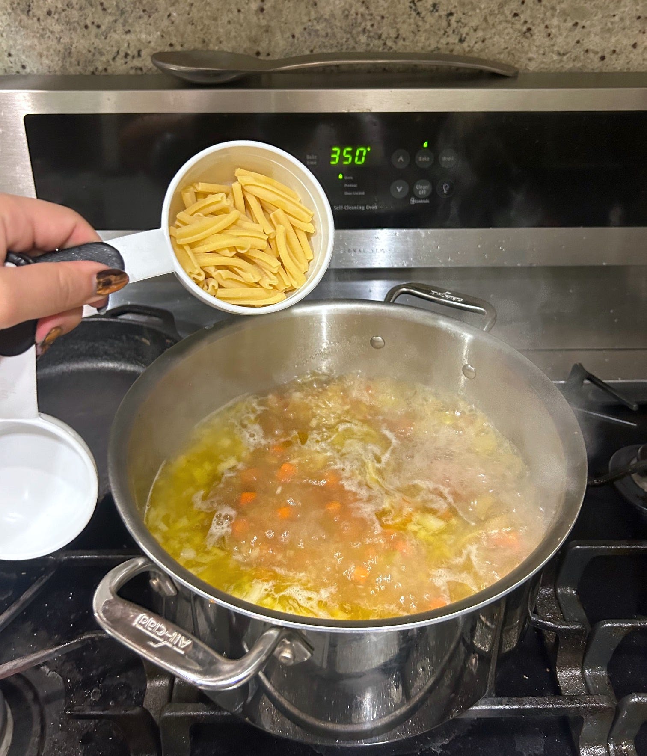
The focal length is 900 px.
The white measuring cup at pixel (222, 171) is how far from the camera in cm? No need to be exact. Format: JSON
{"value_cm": 55}

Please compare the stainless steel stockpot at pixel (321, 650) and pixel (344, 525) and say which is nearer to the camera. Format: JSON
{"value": "stainless steel stockpot at pixel (321, 650)"}

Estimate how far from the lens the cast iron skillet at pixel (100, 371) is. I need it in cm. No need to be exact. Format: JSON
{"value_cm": 69}

